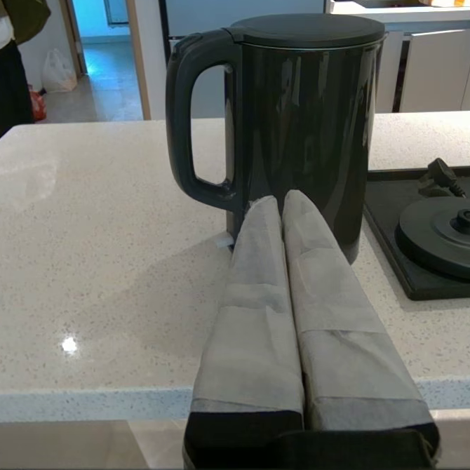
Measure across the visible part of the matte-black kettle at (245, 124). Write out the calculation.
True span ≈ 17.3 cm
Endpoints: (166, 115), (369, 140)
Apparent span = √((369 − 166)² + (140 − 115)²) = 205 px
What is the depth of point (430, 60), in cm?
205.8
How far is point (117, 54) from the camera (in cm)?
545.2
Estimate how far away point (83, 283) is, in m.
0.471
